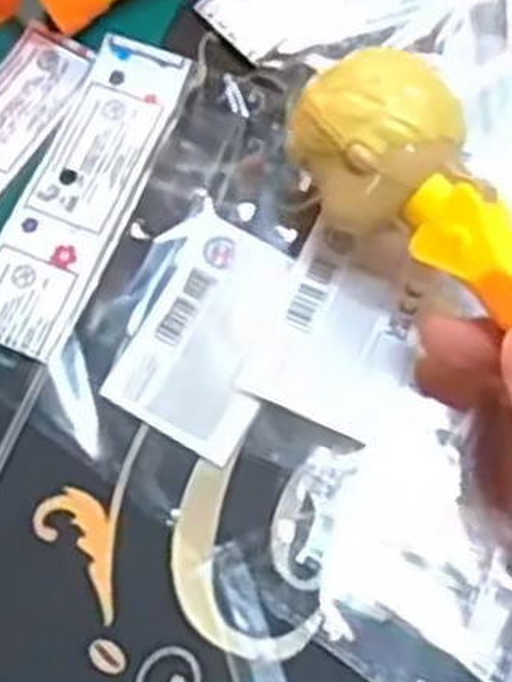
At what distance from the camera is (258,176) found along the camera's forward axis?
1.103 ft

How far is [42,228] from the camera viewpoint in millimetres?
334

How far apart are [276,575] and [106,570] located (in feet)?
0.15

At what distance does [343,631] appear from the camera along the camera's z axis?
0.30m

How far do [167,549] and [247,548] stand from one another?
0.02m

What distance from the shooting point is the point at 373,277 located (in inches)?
12.67

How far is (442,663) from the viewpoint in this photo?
0.981 feet

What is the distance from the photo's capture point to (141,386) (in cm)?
32.4

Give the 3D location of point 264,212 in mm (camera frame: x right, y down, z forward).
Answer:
(3, -37, 334)

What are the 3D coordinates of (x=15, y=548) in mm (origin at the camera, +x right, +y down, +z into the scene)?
(-64, 54, 318)

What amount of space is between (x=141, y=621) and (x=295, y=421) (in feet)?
0.21

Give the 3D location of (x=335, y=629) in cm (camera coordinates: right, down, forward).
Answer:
(2.0, 7.3, 30.4)

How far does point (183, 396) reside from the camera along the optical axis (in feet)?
1.06

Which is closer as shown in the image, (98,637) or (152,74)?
(98,637)

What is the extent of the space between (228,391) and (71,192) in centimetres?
7.5

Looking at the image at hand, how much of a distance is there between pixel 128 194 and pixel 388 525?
0.388 feet

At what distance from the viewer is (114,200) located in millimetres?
334

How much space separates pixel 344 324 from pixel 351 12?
0.10 meters

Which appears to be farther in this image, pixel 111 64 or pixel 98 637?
pixel 111 64

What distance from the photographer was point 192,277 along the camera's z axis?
0.33m
